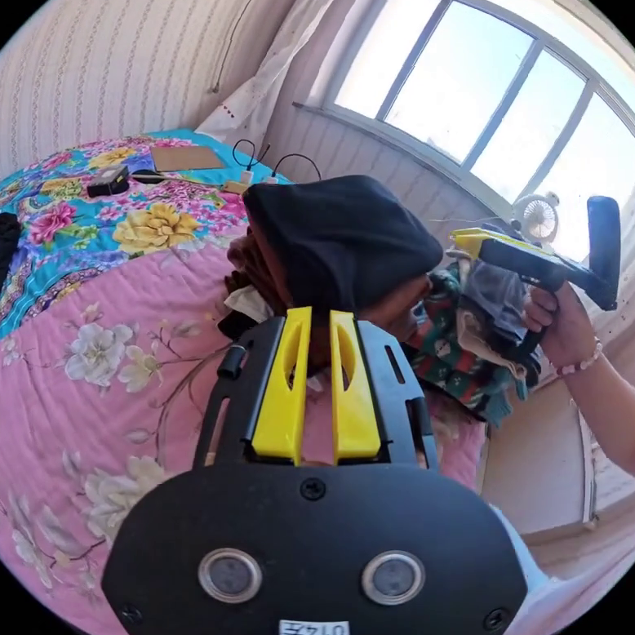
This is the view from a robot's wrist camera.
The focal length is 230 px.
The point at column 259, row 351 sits 9 cm from the camera.
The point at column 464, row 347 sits 30 cm from the camera.
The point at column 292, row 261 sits 25 cm from the camera.
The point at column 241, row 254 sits 35 cm from the camera.
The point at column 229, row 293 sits 39 cm from the camera.
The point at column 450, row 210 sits 97 cm from the camera.
